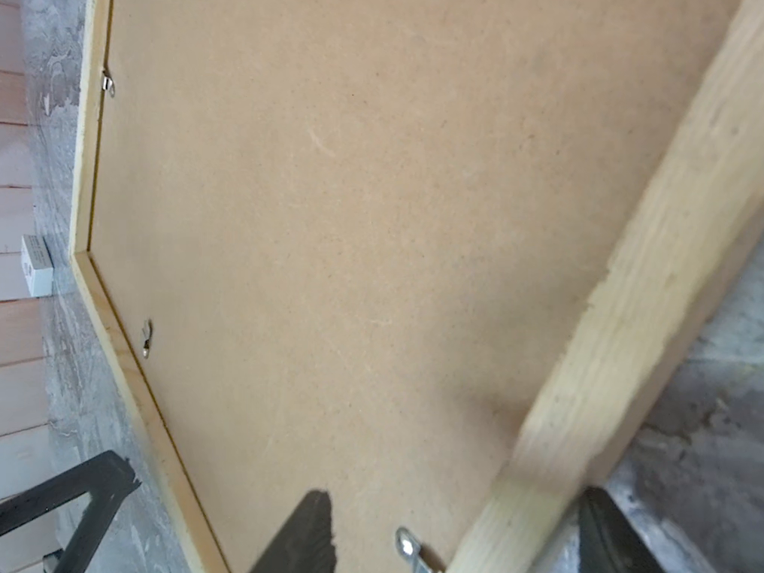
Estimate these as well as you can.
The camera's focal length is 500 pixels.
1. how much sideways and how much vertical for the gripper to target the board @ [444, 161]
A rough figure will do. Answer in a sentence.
The alignment correction needed for the board @ [444, 161] in the end effector's frame is 0 cm left and 5 cm up.
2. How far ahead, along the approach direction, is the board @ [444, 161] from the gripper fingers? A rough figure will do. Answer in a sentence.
The board @ [444, 161] lies ahead of the gripper tips, along the gripper axis, by 5 cm.
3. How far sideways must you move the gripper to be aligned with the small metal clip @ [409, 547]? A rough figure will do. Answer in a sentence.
I need to move sideways to line up with the small metal clip @ [409, 547], and the move is 1 cm left.
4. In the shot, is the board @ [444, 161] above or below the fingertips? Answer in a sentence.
The board @ [444, 161] appears above the fingertips in the shot.
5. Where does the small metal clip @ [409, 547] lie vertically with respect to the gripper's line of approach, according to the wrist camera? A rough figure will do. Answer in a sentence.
The gripper's vertical error to the small metal clip @ [409, 547], expressed in its own frame, is 4 cm down.
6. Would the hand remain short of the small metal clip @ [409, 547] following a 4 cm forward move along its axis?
no
